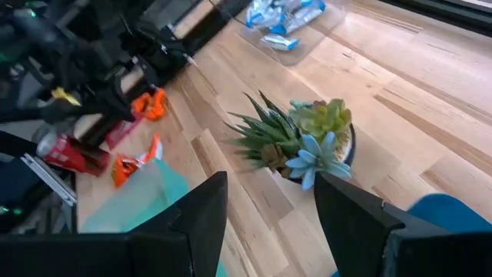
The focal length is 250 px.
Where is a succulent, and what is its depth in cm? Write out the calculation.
Position in the image: (317, 158)
Opposite edges: (287, 166), (334, 154)
Size in pixels = sqrt((334 - 287)^2 + (166 - 154)^2) = 49 px
Real size: about 4.7 cm
Depth = focal length * real size / size in pixels = 250 * 4.7 / 49 = 24.0 cm
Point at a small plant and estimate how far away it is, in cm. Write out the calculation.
Position in the image: (294, 143)
Opposite edges: (242, 137), (346, 146)
Size in pixels = sqrt((346 - 242)^2 + (146 - 137)^2) = 104 px
Real size: about 11.5 cm
Depth = focal length * real size / size in pixels = 250 * 11.5 / 104 = 27.6 cm
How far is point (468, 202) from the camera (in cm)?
24.6
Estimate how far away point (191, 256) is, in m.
0.06
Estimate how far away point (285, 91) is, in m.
0.42
